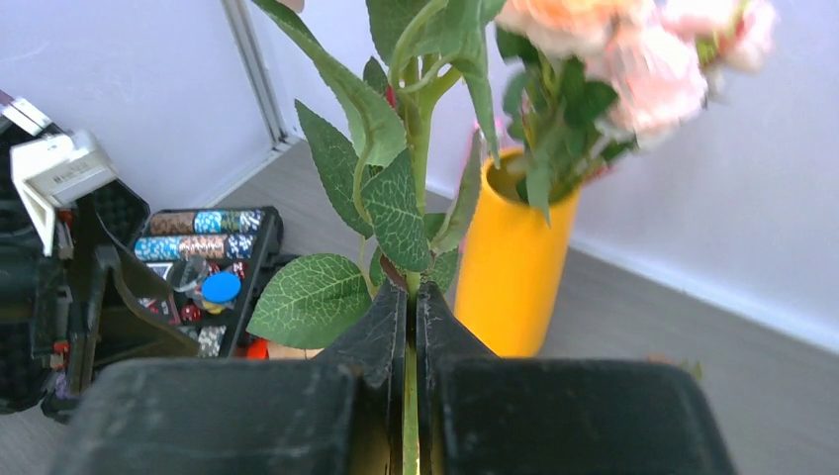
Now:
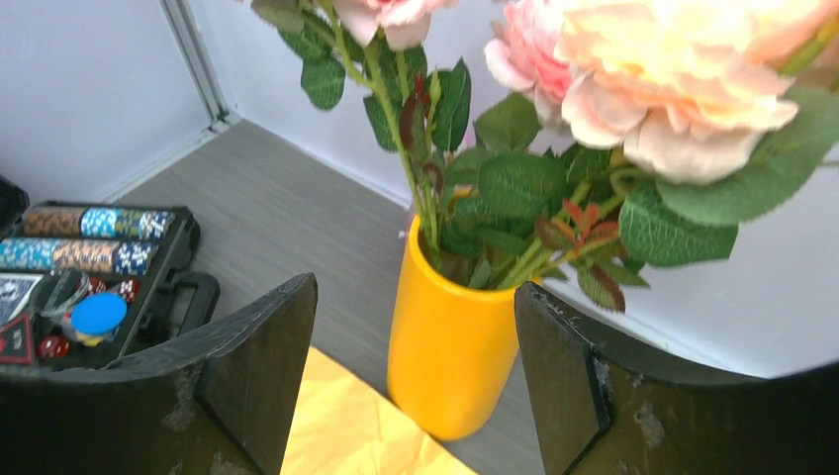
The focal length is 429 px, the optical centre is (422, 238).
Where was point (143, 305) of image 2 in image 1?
[253, 280]
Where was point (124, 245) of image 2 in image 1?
[231, 236]
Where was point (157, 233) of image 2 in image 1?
[254, 226]
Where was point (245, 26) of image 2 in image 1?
[306, 64]
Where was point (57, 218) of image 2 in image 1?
[176, 220]
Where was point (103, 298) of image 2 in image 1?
[222, 275]
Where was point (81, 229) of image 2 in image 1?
[194, 227]
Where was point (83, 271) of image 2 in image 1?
[203, 258]
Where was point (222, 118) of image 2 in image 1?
[283, 140]
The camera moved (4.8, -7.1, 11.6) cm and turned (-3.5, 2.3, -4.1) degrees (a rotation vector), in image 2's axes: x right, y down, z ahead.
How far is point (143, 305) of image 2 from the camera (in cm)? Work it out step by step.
Same point in image 1: (253, 280)
Lens distortion: small
Corrected for the turn = (253, 280) rotated by (3.5, -2.3, 4.1) degrees = (232, 241)
Shift in x = 232 - 143 = 89 px
Pixels from centre = 232 - 422 = -190 px
Depth = (focal length · move right - pixels from centre · move ahead) / shift = (429 · 4.8 - (-190) · 11.6) / 89 = (2059.2 - (-2204)) / 89 = 4263.2 / 89 = 47.9 cm
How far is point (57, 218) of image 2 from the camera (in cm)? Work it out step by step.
Same point in image 1: (176, 220)
Lens distortion: small
Corrected for the turn = (176, 220) rotated by (3.5, -2.3, 4.1) degrees = (154, 174)
Shift in x = 154 - 57 = 97 px
Pixels from centre = 154 - 422 = -268 px
Depth = (focal length · move right - pixels from centre · move ahead) / shift = (429 · 4.8 - (-268) · 11.6) / 97 = (2059.2 - (-3108.8)) / 97 = 5168 / 97 = 53.3 cm
